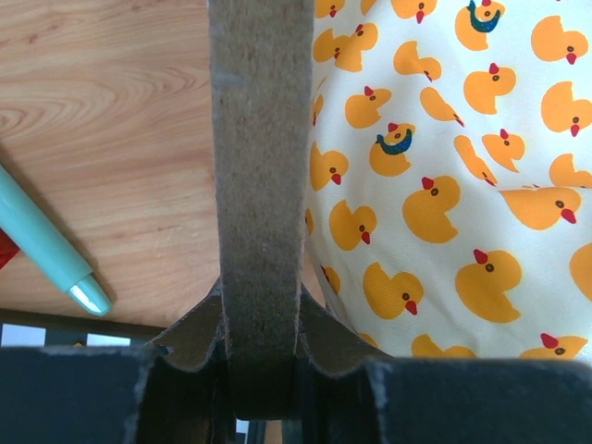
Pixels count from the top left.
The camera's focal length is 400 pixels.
Is it point (136, 132) or point (474, 115) that's closer to the camera?
(A) point (474, 115) (B) point (136, 132)
(A) point (474, 115)
Determine whether point (337, 177) is located at a distance greater than 40 cm from the camera.
(A) No (B) Yes
(A) No
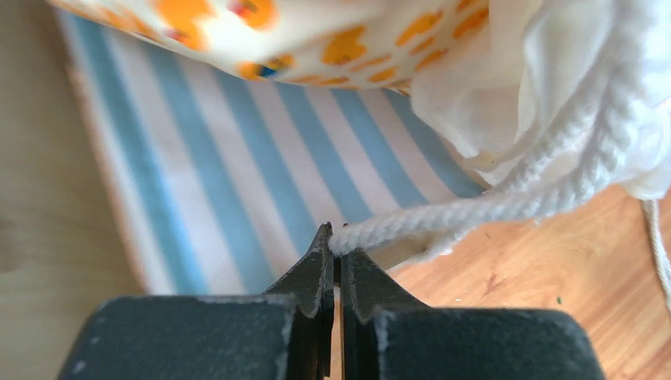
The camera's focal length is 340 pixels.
Is it point (190, 274) or point (32, 348) that's closer to the camera?
(A) point (190, 274) (B) point (32, 348)
(B) point (32, 348)
Determine whether point (333, 263) is located at a distance greater than 20 cm from the camera.
(A) Yes (B) No
(B) No
